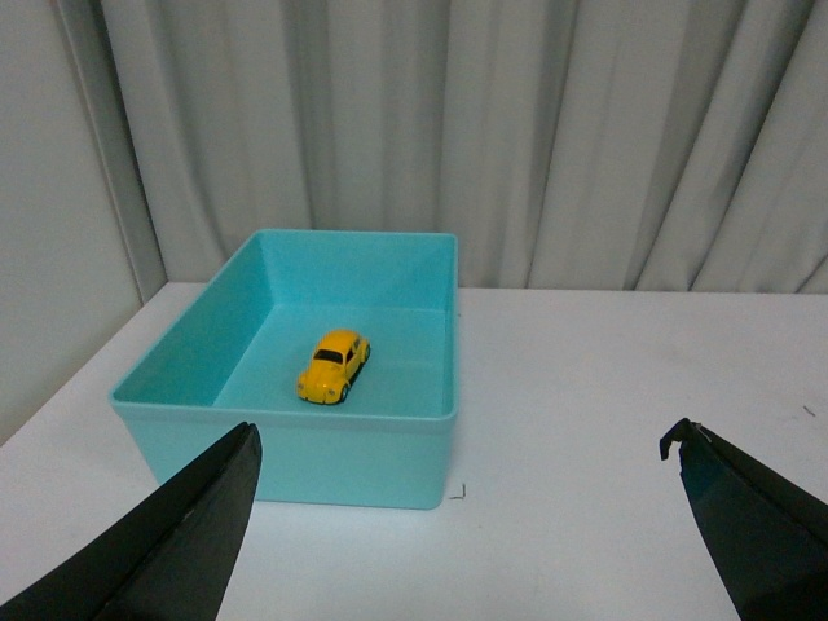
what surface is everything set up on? a white tabletop
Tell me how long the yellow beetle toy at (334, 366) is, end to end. 8 centimetres
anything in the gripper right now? No, the gripper is open and isn't holding or touching anything.
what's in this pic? A small yellow toy car sits inside a teal open-top bin on a white table, with grey curtains behind it and two dark gripper fingers in the foreground.
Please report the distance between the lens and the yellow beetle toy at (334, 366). 48 centimetres
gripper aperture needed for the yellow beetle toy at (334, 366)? 4 centimetres
